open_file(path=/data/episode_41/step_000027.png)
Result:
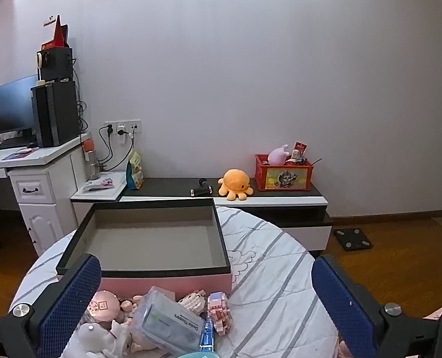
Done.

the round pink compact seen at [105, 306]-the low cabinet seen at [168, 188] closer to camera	round pink compact
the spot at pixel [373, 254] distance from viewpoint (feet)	4.8
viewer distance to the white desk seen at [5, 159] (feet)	3.4
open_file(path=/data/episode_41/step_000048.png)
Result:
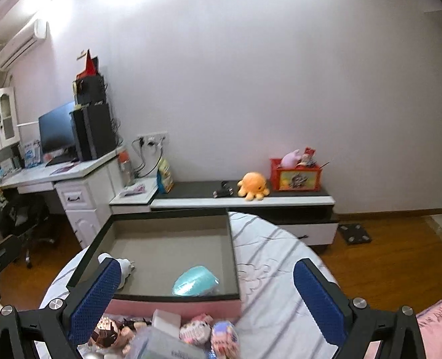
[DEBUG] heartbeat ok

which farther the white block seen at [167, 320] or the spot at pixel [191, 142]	spot at pixel [191, 142]
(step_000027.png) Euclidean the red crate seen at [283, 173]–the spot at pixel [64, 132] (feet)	4.3
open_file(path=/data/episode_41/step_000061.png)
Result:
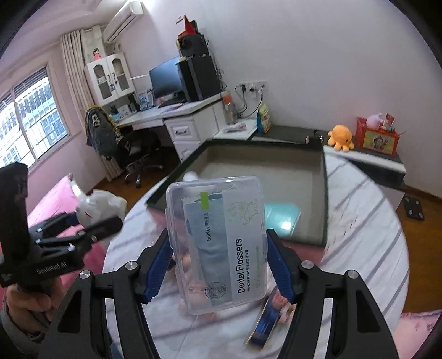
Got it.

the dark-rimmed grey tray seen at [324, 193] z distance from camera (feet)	0.7
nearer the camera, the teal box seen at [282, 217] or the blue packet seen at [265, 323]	blue packet
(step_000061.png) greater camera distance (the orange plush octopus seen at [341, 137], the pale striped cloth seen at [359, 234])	orange plush octopus
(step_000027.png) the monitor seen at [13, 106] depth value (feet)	4.1
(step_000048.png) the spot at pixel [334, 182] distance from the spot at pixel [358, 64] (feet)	3.3
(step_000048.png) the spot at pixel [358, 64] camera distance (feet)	3.8
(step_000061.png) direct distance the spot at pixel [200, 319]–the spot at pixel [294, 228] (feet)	0.5
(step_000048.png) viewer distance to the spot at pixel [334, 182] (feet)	5.0
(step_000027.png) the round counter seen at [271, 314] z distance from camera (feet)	1.1
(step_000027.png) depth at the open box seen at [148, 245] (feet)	1.6
